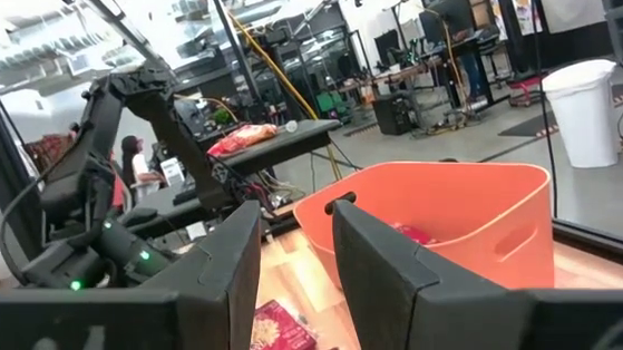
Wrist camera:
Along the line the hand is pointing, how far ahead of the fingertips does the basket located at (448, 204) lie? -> Around 32.3cm to go.
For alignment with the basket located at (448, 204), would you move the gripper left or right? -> Right, no doubt.
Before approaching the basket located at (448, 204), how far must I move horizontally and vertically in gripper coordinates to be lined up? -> It's 23.0cm to the right and 17.5cm down in the gripper's frame.
